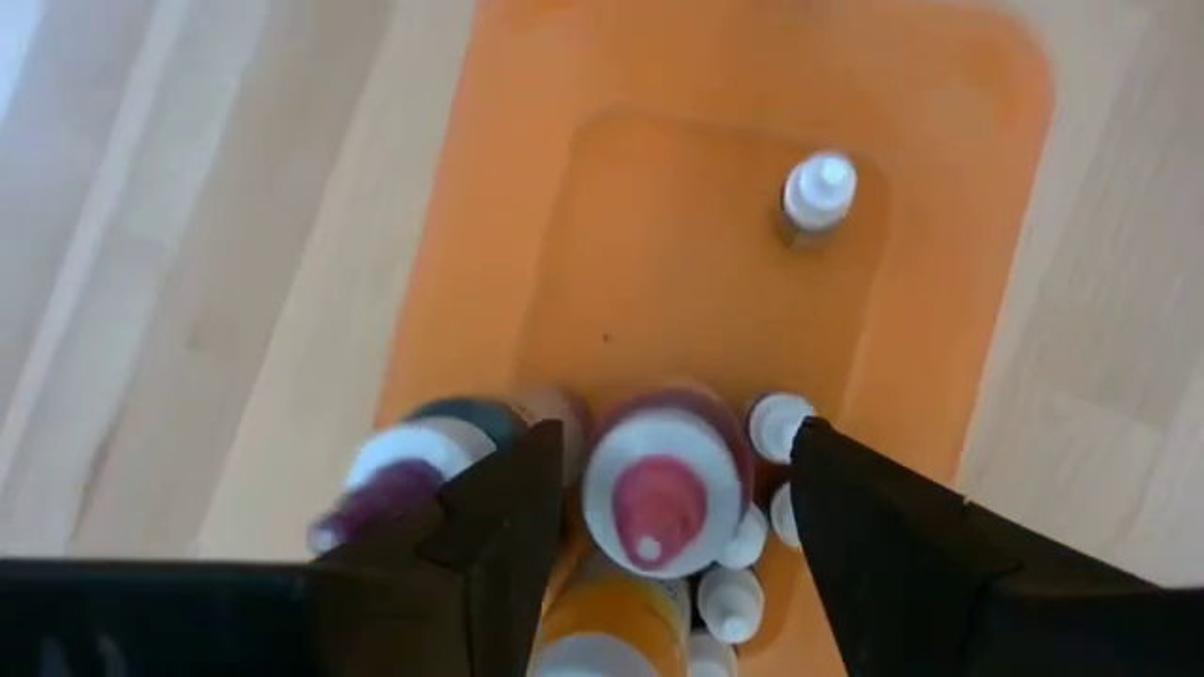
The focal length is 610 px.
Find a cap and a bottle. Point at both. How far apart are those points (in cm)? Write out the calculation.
Cap: pixel (779, 412), depth ≈ 17.1 cm
Bottle: pixel (728, 589), depth ≈ 16.9 cm
Difference in the image plane ≈ 5.1 cm
Depth difference = 17.1 − 16.9 = 0.2 cm
Total distance = √(difference in the image plane² + depth difference²) = √(5.1² + 0.2²) = 5.1 cm
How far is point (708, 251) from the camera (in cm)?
20.2
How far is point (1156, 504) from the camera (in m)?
0.18
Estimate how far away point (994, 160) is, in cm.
19.2
